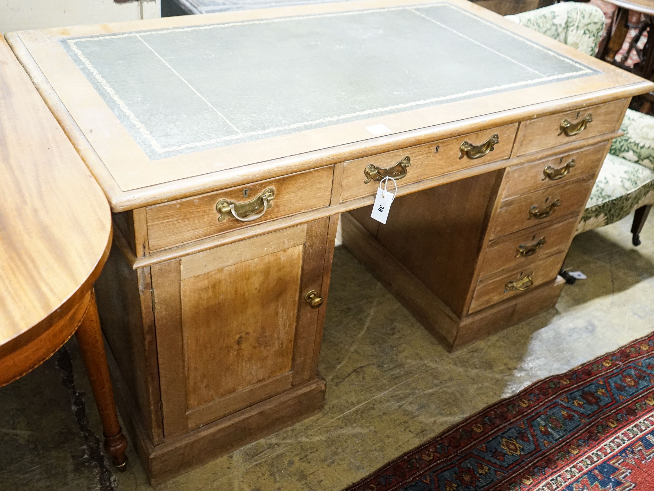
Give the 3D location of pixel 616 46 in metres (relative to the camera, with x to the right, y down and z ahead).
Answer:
(1.57, -1.08, 3.25)

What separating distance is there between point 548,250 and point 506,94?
728mm

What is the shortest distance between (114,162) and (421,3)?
146 cm

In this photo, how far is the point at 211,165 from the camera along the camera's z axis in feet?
3.79

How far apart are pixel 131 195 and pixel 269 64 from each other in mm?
675

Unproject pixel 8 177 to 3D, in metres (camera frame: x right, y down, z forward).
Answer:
(-0.55, -0.12, 1.03)

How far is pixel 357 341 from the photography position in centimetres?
211

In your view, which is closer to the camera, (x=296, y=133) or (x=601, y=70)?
(x=296, y=133)

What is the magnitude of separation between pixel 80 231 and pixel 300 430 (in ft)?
3.50

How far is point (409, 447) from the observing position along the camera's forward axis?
69.6 inches

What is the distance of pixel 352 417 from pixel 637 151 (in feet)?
5.22

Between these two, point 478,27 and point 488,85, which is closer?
point 488,85

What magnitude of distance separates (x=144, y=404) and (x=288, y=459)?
451 mm

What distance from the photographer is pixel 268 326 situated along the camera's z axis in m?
1.51

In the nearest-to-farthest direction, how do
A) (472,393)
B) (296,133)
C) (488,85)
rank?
(296,133)
(488,85)
(472,393)

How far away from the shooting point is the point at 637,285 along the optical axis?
8.22 ft

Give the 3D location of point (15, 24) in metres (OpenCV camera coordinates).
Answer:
(-0.93, -0.66, 1.79)

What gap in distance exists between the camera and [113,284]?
1.45 m

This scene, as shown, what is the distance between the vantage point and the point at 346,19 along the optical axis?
193 cm

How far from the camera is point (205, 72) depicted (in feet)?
4.88

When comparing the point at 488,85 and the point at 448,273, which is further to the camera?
the point at 448,273

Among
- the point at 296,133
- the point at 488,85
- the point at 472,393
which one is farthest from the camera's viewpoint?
the point at 472,393

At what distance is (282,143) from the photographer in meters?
1.25
